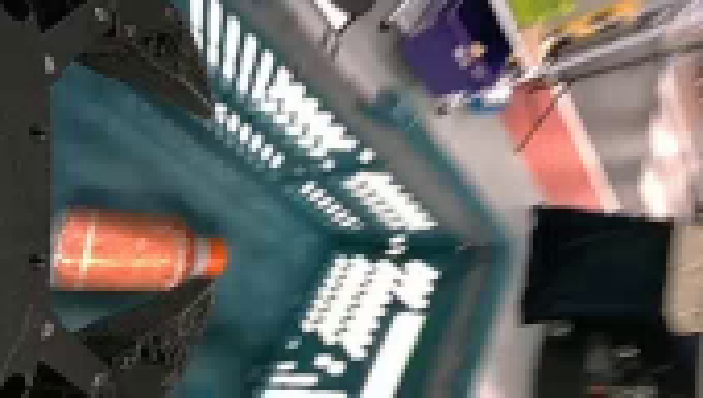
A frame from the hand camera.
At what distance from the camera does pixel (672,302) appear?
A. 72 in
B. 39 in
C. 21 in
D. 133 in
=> A
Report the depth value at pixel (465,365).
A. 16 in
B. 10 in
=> B
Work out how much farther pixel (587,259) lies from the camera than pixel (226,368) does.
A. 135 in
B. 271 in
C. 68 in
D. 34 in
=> C
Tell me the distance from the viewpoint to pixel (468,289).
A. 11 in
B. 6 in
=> A
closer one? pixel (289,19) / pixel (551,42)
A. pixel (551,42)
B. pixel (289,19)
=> B
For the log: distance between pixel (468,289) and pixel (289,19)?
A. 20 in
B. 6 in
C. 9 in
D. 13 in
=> C
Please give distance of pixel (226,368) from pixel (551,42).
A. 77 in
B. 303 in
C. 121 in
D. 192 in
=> A
